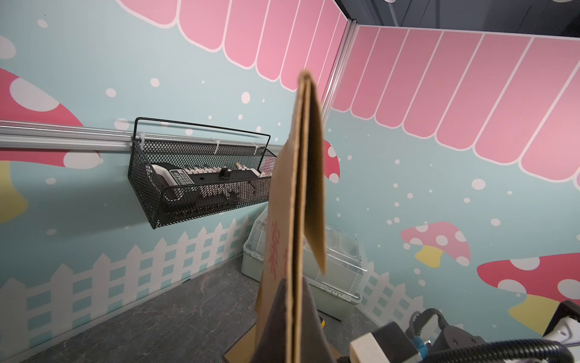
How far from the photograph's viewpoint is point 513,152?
560mm

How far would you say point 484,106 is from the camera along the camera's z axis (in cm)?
58.9

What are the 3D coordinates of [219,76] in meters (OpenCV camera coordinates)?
(-0.186, -0.236, 0.514)

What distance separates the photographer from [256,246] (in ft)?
2.27

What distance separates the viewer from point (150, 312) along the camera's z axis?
528mm

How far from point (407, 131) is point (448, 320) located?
0.60 metres

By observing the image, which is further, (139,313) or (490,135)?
(490,135)

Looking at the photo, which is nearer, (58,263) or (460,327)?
(58,263)

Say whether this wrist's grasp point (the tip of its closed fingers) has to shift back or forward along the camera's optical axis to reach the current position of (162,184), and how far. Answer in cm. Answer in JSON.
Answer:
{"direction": "forward", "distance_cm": 25.6}

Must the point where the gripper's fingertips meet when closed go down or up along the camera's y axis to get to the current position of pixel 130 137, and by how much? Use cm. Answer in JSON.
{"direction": "up", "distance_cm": 12.0}

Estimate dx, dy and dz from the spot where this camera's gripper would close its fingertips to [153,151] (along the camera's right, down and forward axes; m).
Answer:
(-0.289, -0.099, 0.325)

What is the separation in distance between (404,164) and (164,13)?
2.525 feet

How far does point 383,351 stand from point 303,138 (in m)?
0.17

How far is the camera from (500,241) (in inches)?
23.05

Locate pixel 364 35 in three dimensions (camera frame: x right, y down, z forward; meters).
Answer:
(0.281, -0.516, 0.795)

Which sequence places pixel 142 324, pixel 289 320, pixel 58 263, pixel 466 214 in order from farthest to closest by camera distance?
1. pixel 466 214
2. pixel 142 324
3. pixel 58 263
4. pixel 289 320

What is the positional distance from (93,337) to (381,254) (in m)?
0.85

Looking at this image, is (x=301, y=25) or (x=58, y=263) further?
(x=301, y=25)

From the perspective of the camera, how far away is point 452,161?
2.105ft

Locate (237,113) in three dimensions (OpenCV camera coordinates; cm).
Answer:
(-16.1, -17.3, 59.7)

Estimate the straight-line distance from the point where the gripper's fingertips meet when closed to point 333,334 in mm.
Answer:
697

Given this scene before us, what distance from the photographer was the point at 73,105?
337 millimetres

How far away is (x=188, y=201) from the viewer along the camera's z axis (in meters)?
0.37

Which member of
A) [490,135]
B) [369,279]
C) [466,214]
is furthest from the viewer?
[369,279]

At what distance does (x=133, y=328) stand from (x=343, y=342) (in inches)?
22.60

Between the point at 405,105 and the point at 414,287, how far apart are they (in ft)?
1.99

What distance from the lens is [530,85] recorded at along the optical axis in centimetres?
53.4
